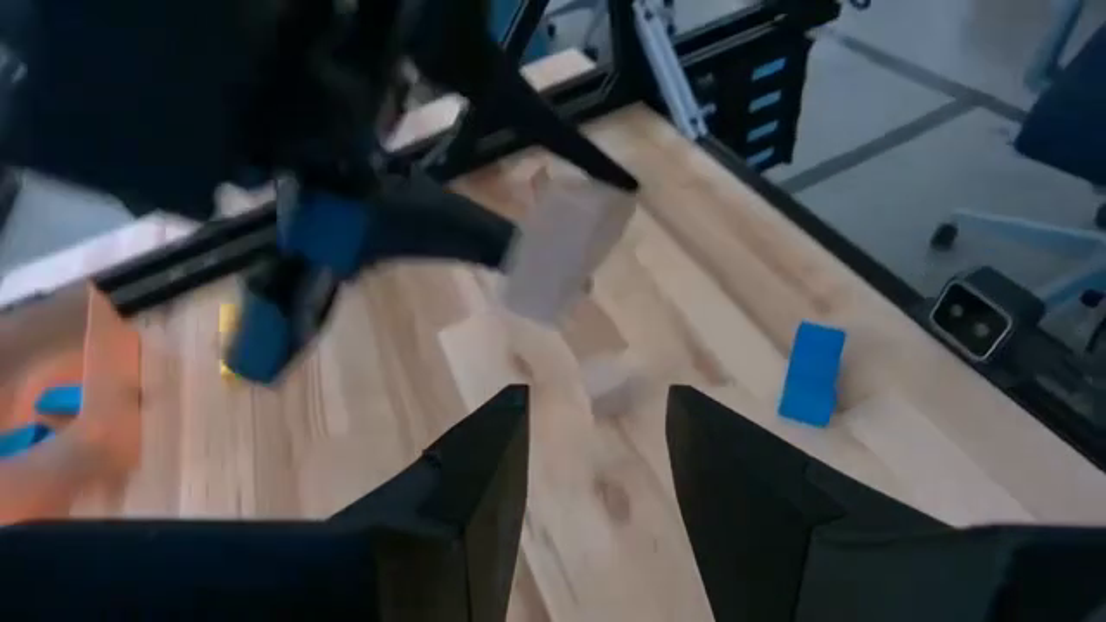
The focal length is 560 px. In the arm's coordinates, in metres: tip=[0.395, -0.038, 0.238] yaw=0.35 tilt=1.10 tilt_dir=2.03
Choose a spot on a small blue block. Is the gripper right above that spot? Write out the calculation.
Small blue block: pixel (807, 399)
Spot straight below the gripper: below the picture
Error right in the picture ≈ 0.102 m
Error up in the picture ≈ 0.142 m
Picture right, in the arm's axes = (cos(yaw), sin(yaw)) = (cos(0.35), sin(0.35)) = (0.939, 0.343)
Picture up, in the arm's axes = (-sin(yaw), cos(yaw)) = (-0.343, 0.939)
Move = error right × picture right + error up × picture up = 0.102 × (0.939, 0.343) + 0.142 × (-0.343, 0.939) = (0.047, 0.168) m
Goal = tip + move = (0.395, -0.038) + (0.047, 0.168) = (0.442, 0.130) m
Length of the move = √(0.047² + 0.168²) = 0.174 m
Lined up (within 0.02 m)? 0.174 ≥ 0.02, so no
